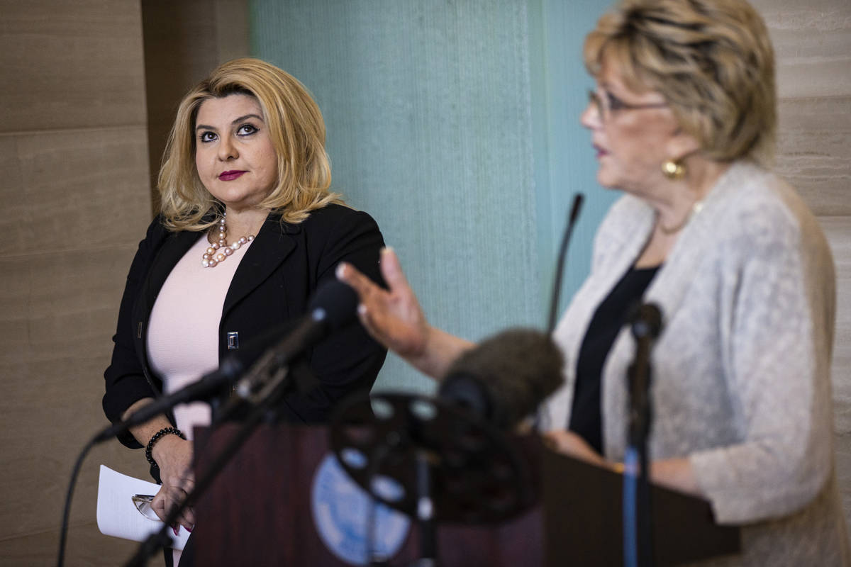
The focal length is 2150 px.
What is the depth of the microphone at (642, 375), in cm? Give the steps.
Opposite edges: (648, 302), (632, 447)
True span parallel to the image plane ≈ 16.1 cm
Span in pixels = √((648 − 632)² + (447 − 302)²) = 146 px
Depth = focal length × true span / span in pixels = 2150 × 16.1 / 146 = 237.1 cm
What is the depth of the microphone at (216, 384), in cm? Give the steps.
Opposite edges: (96, 444), (340, 281)
True span parallel to the image plane ≈ 35.1 cm
Span in pixels = √((340 − 96)² + (444 − 281)²) = 293 px
Depth = focal length × true span / span in pixels = 2150 × 35.1 / 293 = 257.6 cm
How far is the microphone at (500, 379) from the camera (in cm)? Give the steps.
Opposite edges: (546, 333), (471, 413)
True span parallel to the image plane ≈ 11.5 cm
Span in pixels = √((546 − 471)² + (413 − 333)²) = 110 px
Depth = focal length × true span / span in pixels = 2150 × 11.5 / 110 = 224.8 cm
